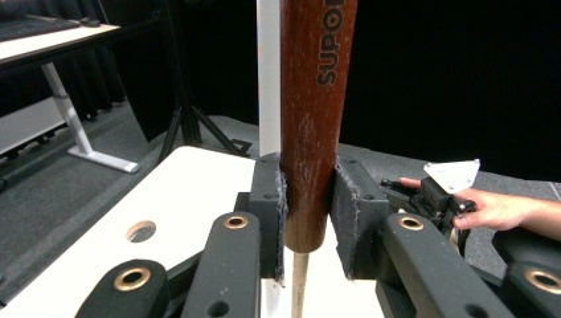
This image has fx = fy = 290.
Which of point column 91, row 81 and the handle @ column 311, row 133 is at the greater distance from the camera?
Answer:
point column 91, row 81
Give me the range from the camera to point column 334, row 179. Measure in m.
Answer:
0.094 m
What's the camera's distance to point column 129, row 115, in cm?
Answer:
224.6 cm
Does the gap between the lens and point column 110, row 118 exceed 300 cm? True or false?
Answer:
false
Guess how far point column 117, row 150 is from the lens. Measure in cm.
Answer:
186.9 cm
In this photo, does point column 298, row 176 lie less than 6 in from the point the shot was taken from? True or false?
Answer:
true
